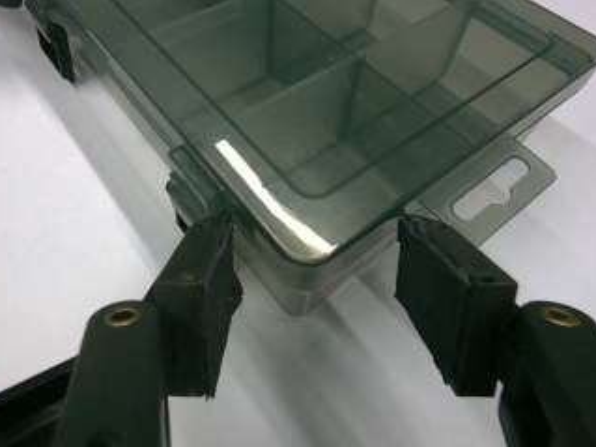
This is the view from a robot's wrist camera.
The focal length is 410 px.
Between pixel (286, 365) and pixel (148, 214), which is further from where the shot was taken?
Pixel (148, 214).
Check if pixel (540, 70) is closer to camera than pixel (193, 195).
No.
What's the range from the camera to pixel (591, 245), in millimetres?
Around 151 millimetres.
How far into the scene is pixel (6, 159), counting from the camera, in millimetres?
Around 154 millimetres.
